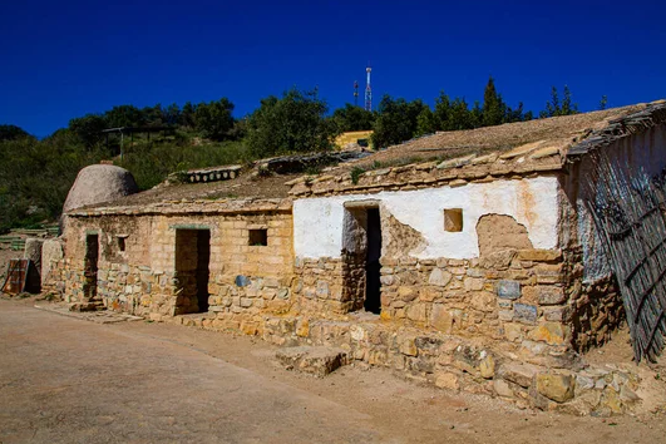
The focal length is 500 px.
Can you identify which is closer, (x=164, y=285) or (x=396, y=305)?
(x=396, y=305)

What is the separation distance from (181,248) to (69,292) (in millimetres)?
4875

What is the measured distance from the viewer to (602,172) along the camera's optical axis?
6232 mm

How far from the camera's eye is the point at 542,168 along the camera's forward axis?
17.7ft

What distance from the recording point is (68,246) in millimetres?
13819

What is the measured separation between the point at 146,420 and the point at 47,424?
890 millimetres

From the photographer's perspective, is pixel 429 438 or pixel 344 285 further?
pixel 344 285

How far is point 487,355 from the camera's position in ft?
18.6

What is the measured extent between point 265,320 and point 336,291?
1.61 meters

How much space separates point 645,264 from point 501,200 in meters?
2.64

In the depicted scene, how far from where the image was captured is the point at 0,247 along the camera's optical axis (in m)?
19.0

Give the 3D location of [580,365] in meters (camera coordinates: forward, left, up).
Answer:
(5.30, -2.66, -1.54)

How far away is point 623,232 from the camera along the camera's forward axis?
6.47 meters

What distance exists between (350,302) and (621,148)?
454 cm

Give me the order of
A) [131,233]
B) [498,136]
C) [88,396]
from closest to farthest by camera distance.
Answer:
[88,396] → [498,136] → [131,233]

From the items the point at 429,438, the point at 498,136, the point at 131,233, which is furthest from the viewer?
the point at 131,233

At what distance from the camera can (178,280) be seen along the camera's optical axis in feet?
34.8

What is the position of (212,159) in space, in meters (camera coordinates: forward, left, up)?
(27.83, 6.71, 3.47)

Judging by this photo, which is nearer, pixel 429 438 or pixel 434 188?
pixel 429 438

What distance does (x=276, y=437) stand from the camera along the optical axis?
4.79 metres

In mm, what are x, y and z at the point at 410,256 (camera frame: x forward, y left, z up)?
(6813, -1070, -473)

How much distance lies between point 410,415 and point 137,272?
805 cm

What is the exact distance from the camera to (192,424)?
5.02 m
